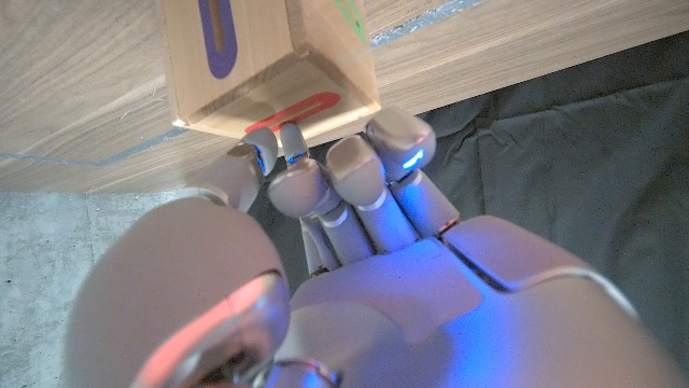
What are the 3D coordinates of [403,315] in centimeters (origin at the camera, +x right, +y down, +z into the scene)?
(1.7, 2.8, 6.2)

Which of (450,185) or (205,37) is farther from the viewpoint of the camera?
(450,185)

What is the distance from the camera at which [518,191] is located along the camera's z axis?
0.45 meters

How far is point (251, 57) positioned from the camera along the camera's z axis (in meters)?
0.09

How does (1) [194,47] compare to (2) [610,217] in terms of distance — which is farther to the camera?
(2) [610,217]

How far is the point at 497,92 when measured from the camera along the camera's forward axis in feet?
1.45

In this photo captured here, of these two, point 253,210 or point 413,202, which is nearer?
point 413,202

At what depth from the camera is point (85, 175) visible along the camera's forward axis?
451 mm

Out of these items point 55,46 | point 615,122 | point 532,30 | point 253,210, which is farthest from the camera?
point 253,210

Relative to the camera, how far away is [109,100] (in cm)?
24.7

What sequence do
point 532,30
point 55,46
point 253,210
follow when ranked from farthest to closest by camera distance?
1. point 253,210
2. point 532,30
3. point 55,46

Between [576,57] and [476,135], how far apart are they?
0.529 feet

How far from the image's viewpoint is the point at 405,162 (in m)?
0.08

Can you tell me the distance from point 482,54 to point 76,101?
0.45 metres

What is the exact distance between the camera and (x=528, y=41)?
0.29 metres

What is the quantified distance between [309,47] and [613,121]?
1.857 feet

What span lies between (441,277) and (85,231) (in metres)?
0.82

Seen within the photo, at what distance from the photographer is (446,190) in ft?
1.58

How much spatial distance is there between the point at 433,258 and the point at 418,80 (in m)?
0.32

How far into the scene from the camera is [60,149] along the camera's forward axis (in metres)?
0.33

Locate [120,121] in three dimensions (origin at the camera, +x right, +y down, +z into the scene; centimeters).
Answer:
(-26.5, -8.8, 29.0)

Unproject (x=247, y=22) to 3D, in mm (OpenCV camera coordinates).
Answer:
(-36, -65, 95)

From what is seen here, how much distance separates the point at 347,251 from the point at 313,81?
2.64 inches
